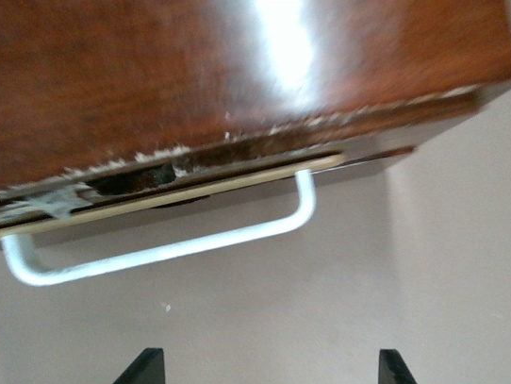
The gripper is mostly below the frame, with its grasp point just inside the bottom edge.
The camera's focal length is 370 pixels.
Projected onto the approach axis, the distance from the fingertips to the shut drawer at (216, 183) comes to 29 mm.
Lining up the fingers on the shut drawer at (216, 183) means moving them 29 mm left and 84 mm up.
